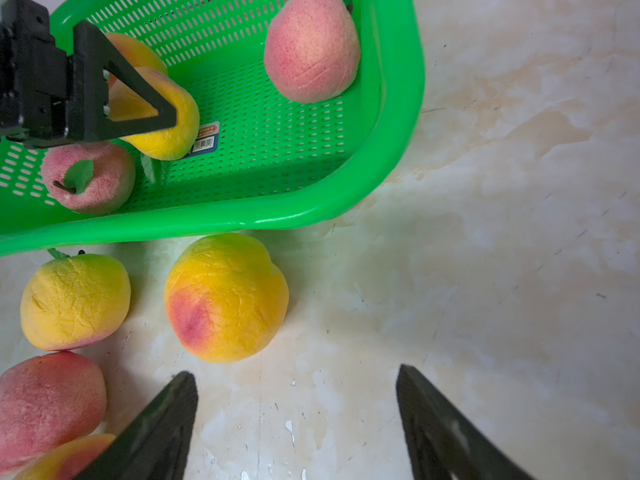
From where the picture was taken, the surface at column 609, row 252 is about 16.4 cm away.
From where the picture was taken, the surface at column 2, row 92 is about 14.2 cm away.
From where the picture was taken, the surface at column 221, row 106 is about 28.2 cm away.
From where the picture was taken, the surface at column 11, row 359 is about 27.1 cm away.
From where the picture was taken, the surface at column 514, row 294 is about 17.0 cm away.
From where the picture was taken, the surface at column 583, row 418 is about 15.0 cm away.
